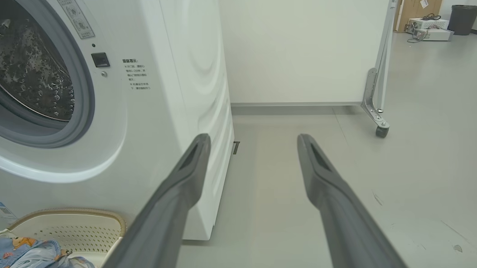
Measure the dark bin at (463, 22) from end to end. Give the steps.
Actual size ≈ 26.7 cm
Edges: (461, 35), (467, 5)
Apparent size = √((467 - 461)² + (35 - 5)²) = 31 px
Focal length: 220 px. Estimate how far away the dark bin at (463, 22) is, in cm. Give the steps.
Depth = focal length × actual size / apparent size = 220 × 26.7 / 31 = 189.5 cm
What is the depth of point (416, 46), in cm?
193.3
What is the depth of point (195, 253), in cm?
53.5
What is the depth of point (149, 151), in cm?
38.2
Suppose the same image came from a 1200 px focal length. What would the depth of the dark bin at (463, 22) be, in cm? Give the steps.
Depth = focal length × actual size / apparent size = 1200 × 26.7 / 31 = 1033.5 cm
